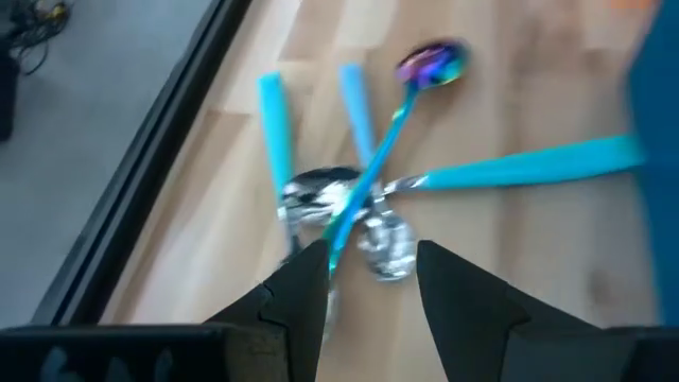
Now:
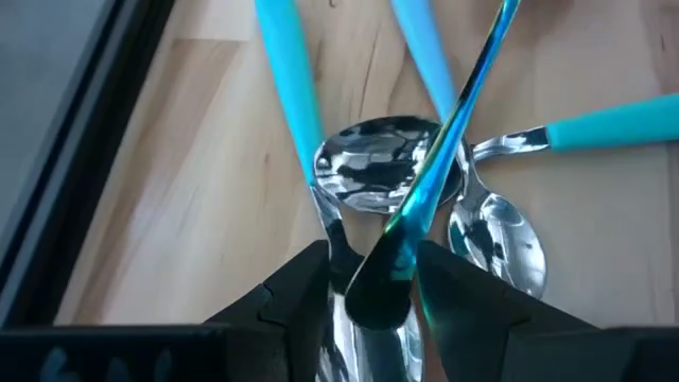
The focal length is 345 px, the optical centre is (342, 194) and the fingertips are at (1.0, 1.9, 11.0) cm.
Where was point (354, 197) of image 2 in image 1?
[306, 214]
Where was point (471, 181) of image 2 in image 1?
[381, 208]
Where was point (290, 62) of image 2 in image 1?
[277, 129]
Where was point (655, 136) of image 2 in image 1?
[494, 182]
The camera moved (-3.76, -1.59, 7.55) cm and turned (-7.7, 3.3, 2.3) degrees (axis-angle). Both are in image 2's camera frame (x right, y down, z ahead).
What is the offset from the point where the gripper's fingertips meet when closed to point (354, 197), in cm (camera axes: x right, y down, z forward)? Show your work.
Same point in image 1: (306, 214)
Lens distortion: small
Without the rotation = (306, 214) rotated by (7.7, -3.3, -2.3) degrees = (286, 169)
Disparity in x = 286 - 354 = -68 px
Pixels from centre = 286 - 342 = -56 px
Depth = (focal length × move right - pixels from centre × move ahead) / disparity = (345 × (-3.76) - (-56) × 7.55) / (-68) = (-1297.2 - (-422.8)) / (-68) = -874.4 / (-68) = 12.9 cm
Right of the camera = (x - centre x) × depth / focal length = (354 - 342) × 12.9 / 345 = 0.4 cm
Down from the camera = (y - centre y) × depth / focal length = (197 - 194) × 12.9 / 345 = 0.1 cm
From the fingertips = (right, down, depth) - fingertips = (0.4, 0.1, 12.9) - (1.0, 1.9, 11.0) = (-0.6, -1.8, 1.9) cm
Between the fingers? no
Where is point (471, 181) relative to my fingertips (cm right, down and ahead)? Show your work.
Same point in image 1: (381, 208)
Lens distortion: small
Without the rotation = (381, 208) rotated by (7.7, -3.3, -2.3) degrees = (361, 160)
Disparity in x = 361 - 471 = -110 px
Pixels from centre = 361 - 342 = 19 px
Depth = (focal length × move right - pixels from centre × move ahead) / disparity = (345 × (-3.76) - 19 × 7.55) / (-110) = (-1297.2 - 143.45) / (-110) = -1440.65 / (-110) = 13.1 cm
Right of the camera = (x - centre x) × depth / focal length = (471 - 342) × 13.1 / 345 = 4.9 cm
Down from the camera = (y - centre y) × depth / focal length = (181 - 194) × 13.1 / 345 = -0.5 cm
From the fingertips = (right, down, depth) - fingertips = (4.9, -0.5, 13.1) - (1.0, 1.9, 11.0) = (3.9, -2.4, 2.1) cm
Between the fingers? no
